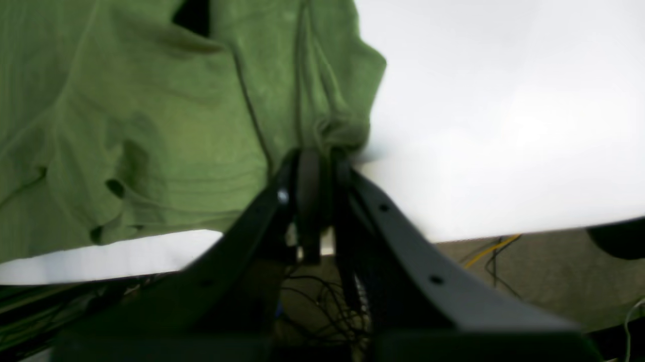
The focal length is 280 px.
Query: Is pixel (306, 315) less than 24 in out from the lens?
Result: no
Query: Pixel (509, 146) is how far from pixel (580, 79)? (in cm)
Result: about 3.0 cm
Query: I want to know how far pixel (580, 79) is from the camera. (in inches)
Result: about 3.7 in
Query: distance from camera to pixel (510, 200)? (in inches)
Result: about 4.2 in
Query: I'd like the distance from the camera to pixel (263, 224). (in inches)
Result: about 3.0 in
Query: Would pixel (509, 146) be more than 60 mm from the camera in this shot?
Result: yes
